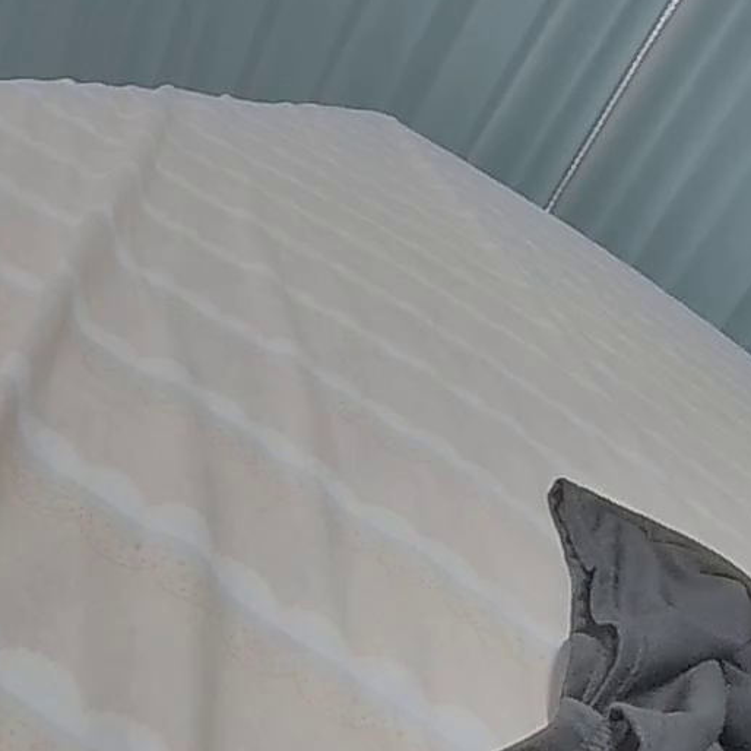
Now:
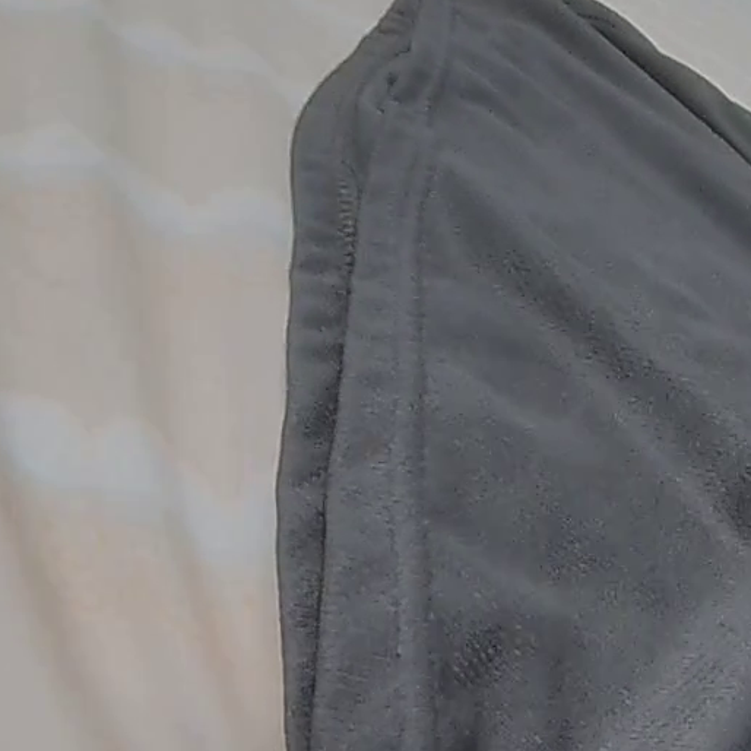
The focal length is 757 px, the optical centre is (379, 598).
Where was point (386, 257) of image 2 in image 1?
out of view
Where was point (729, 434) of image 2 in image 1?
out of view
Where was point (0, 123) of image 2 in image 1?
out of view
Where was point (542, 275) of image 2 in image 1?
out of view
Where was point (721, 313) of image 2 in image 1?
out of view
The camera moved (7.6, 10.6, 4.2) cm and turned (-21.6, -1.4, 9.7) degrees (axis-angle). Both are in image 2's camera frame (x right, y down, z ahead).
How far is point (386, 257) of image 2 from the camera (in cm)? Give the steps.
Same point in image 1: out of view, so can't triangulate
Estimated depth ≈ 15.1 cm
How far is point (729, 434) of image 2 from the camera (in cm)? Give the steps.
Same point in image 1: out of view, so can't triangulate
Estimated depth ≈ 15.9 cm
